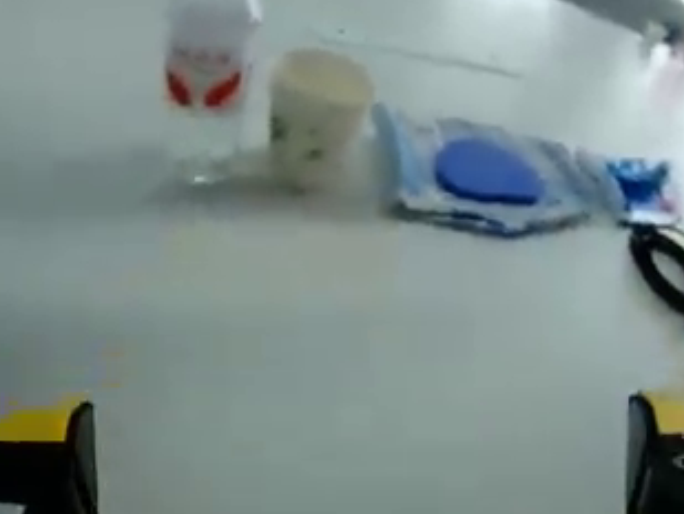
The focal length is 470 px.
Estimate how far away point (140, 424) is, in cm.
19.1
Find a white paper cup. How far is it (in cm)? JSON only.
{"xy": [324, 91], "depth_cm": 30.0}
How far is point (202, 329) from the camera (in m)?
0.239
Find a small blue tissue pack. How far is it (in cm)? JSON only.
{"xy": [465, 176], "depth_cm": 37.8}
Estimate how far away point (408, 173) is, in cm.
35.9
